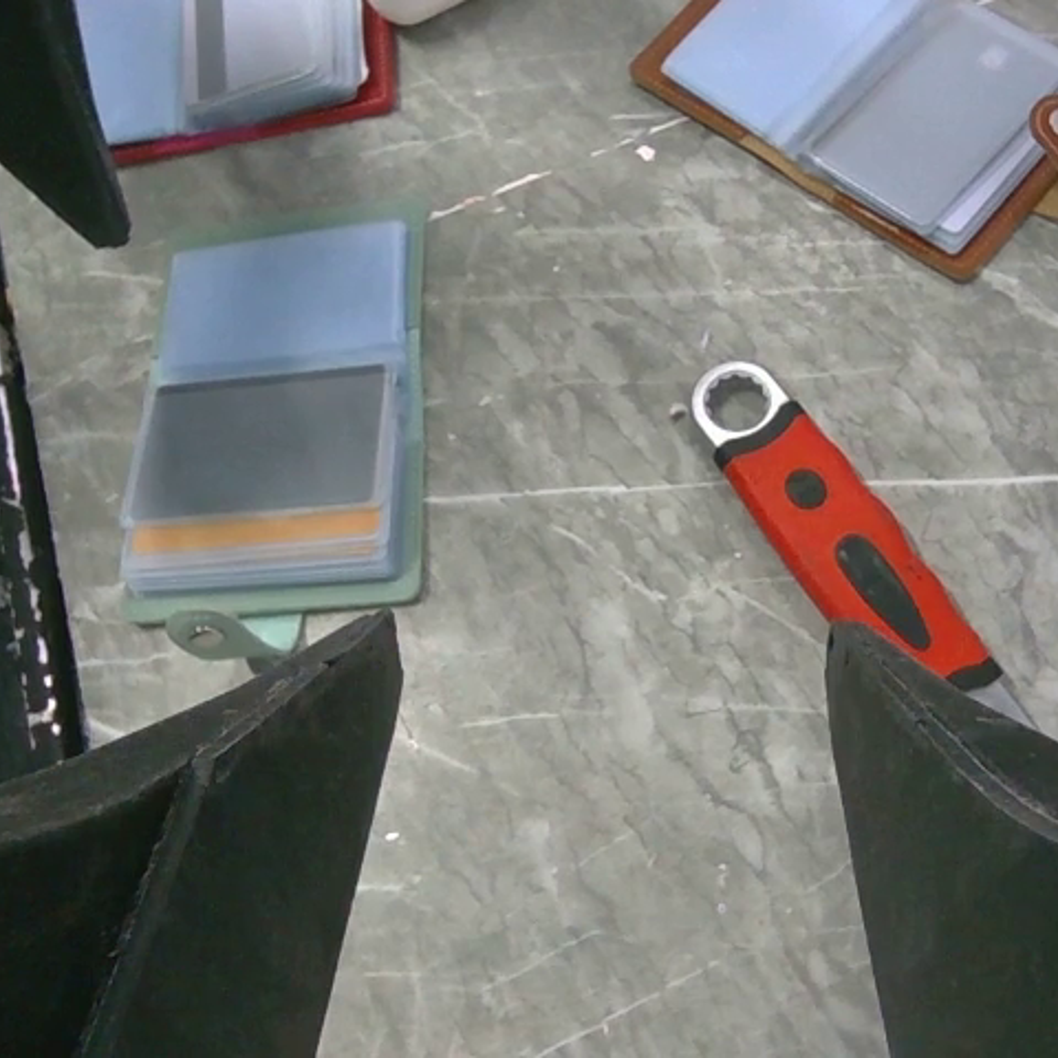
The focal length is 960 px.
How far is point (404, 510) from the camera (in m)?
0.33
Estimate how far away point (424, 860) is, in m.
0.29
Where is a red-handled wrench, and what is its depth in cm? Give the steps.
Position in the image: (829, 527)
Edges: (807, 593), (900, 526)
Size in pixels = sqrt((900 - 807)**2 + (593 - 526)**2) = 115 px
Actual size ~ 3.6 cm
Distance = focal length * actual size / size in pixels = 960 * 3.6 / 115 = 30.1 cm
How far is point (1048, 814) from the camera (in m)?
0.07
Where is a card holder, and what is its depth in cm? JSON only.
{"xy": [799, 78], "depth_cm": 36.2}
